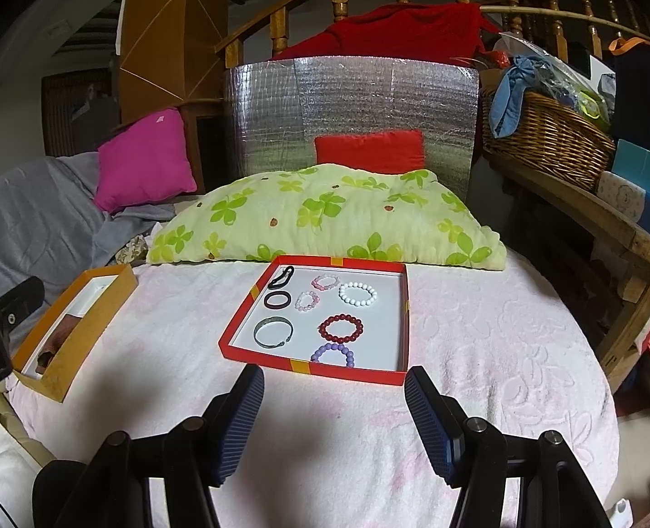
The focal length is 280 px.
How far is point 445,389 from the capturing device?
320mm

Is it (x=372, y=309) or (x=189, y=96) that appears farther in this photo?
(x=189, y=96)

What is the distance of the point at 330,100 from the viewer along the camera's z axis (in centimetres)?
96.6

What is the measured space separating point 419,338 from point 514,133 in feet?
2.101

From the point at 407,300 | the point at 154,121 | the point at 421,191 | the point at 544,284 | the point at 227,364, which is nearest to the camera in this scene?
the point at 227,364

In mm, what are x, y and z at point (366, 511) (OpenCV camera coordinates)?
(41, 248, 198)

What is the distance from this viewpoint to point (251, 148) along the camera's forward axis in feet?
3.663

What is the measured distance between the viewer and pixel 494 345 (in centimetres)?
38.5

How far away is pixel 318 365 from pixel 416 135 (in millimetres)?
948

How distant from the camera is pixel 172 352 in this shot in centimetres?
39.3

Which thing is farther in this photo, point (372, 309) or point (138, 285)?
point (138, 285)

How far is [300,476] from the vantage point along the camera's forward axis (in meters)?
0.235

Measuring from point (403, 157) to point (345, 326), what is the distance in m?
0.781

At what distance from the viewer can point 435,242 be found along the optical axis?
571 millimetres

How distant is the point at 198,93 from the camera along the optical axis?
2.946 ft

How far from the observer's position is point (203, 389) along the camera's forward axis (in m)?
0.335

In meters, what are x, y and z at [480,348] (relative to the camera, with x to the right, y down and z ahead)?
(0.249, 0.129, 0.384)

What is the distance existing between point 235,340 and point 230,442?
369mm

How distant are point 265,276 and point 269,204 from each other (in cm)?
19.3

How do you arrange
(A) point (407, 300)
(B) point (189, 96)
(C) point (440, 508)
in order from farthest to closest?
(B) point (189, 96)
(A) point (407, 300)
(C) point (440, 508)

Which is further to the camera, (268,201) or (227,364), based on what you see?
(268,201)

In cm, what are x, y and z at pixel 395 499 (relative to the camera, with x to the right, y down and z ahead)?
(7.3, 24.1, 20.6)

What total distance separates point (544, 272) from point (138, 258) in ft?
3.821
